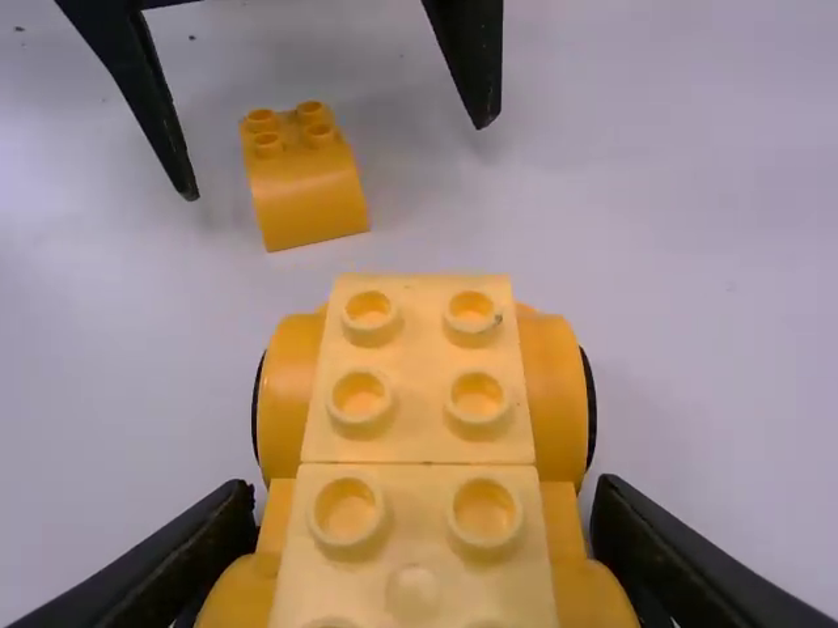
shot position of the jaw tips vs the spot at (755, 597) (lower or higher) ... higher
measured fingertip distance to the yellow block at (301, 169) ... 4.1 inches
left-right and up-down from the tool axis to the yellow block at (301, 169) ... 1.4 inches left / 1.8 inches up
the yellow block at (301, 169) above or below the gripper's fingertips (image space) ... above
